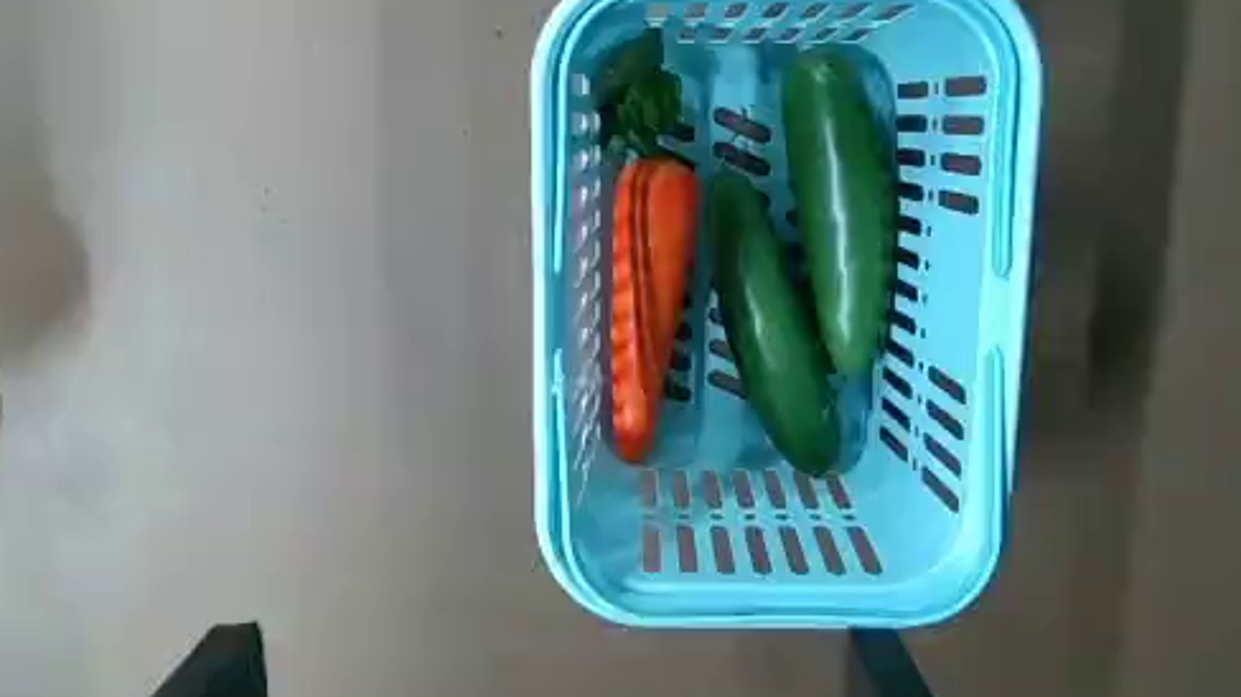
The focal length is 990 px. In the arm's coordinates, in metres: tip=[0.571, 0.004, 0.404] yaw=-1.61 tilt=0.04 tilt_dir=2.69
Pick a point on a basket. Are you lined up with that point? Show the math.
Basket: pixel (766, 568)
Where the gripper would land: (613, 290)
Gap right in the picture ≈ 0.072 m
Gap up in the picture ≈ -0.116 m
Picture right, in the arm's axes = (cos(yaw), sin(yaw)) = (cos(-1.61), sin(-1.61)) = (-0.039, -0.999)
Picture up, in the arm's axes = (-sin(yaw), cos(yaw)) = (0.999, -0.039)
Move = gap right · picture right + gap up · picture up = 0.072 · (-0.039, -0.999) + (-0.116) · (0.999, -0.039) = (-0.119, -0.067) m
Goal = tip + move = (0.571, 0.004) + (-0.119, -0.067) = (0.452, -0.063) m
Distance to move = √((-0.119)² + (-0.067)²) = 0.137 m
Lined up (within 0.02 m)? 0.137 ≥ 0.02, so no
